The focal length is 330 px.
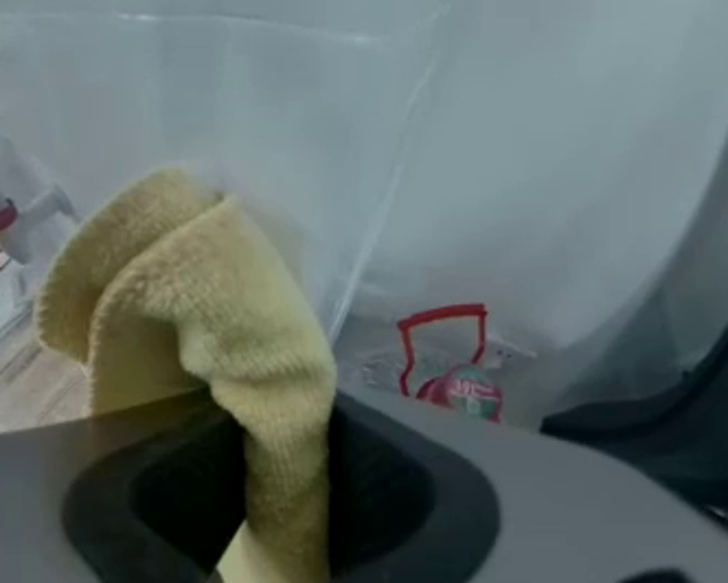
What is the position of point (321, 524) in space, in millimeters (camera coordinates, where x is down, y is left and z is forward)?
(77, 11, 102)

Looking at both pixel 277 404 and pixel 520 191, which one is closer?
pixel 277 404

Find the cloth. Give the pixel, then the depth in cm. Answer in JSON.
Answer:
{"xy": [198, 329], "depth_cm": 7.9}

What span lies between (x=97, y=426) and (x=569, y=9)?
0.369 m

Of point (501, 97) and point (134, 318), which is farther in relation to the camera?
point (501, 97)

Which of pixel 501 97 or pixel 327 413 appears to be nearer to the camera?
pixel 327 413

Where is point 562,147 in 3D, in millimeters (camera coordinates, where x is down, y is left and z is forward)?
(-124, -192, 283)

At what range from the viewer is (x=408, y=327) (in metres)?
0.329

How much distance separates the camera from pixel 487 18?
0.715 ft

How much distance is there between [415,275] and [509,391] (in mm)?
212

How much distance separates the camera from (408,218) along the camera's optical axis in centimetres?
38.4

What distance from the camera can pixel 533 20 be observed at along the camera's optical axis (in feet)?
0.692

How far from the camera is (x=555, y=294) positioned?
0.404m

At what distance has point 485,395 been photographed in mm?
308

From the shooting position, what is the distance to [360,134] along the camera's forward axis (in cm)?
31.6

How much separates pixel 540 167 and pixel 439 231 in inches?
5.07

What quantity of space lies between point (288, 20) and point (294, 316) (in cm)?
30.5

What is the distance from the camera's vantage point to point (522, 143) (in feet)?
0.953
